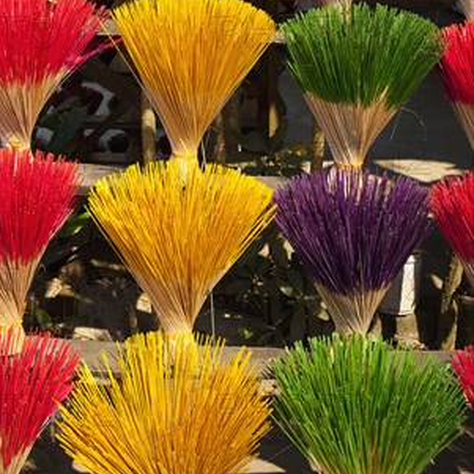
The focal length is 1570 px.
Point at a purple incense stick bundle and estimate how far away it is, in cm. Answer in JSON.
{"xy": [353, 235], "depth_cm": 263.0}
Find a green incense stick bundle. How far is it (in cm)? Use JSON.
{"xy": [358, 70], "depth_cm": 276.4}
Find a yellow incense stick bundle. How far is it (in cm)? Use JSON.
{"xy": [180, 230], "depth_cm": 260.5}
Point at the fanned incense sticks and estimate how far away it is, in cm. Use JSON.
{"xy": [0, 219], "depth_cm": 261.9}
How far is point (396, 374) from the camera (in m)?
2.441
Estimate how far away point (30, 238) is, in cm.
265.7
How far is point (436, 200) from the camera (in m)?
2.681
